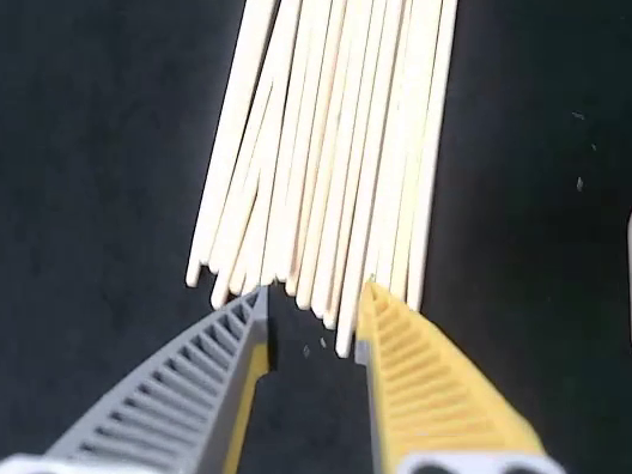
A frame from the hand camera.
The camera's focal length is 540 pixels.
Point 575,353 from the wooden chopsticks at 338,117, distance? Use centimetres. 12.3cm
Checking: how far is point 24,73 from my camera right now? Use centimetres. 25.4cm
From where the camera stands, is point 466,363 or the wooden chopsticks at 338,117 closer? Point 466,363
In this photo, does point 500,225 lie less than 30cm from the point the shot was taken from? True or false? True
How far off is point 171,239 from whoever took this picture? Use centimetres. 23.4cm
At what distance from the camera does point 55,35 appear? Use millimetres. 251mm
